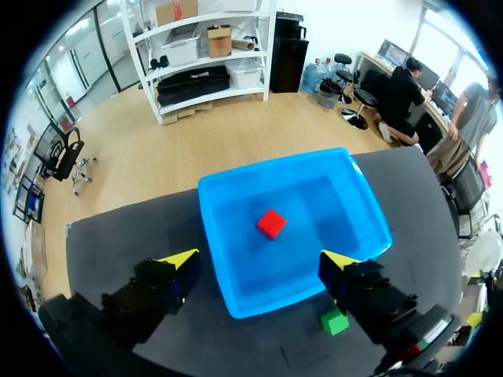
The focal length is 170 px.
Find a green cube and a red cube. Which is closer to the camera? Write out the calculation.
Green cube: pixel (334, 321), depth ≈ 15.6 cm
Red cube: pixel (271, 223), depth ≈ 21.2 cm
Depths: 15.6 < 21.2
Answer: green cube
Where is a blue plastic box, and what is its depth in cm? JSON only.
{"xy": [318, 190], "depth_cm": 27.0}
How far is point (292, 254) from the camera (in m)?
0.223
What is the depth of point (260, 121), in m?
1.352
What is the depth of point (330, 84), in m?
1.358
